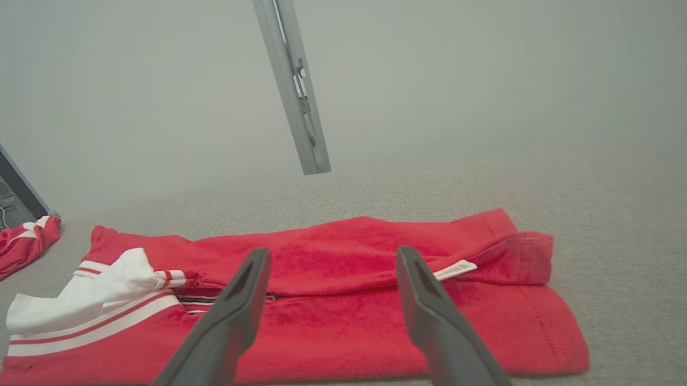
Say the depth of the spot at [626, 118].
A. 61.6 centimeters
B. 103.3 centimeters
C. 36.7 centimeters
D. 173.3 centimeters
A

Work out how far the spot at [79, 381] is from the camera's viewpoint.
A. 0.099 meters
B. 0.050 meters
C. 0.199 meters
C

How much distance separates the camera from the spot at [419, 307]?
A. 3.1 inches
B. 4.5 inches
A

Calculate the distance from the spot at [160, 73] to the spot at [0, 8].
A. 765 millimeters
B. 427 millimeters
B

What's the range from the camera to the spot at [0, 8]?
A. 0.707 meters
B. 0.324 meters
A

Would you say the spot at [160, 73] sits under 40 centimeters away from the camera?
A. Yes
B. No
B

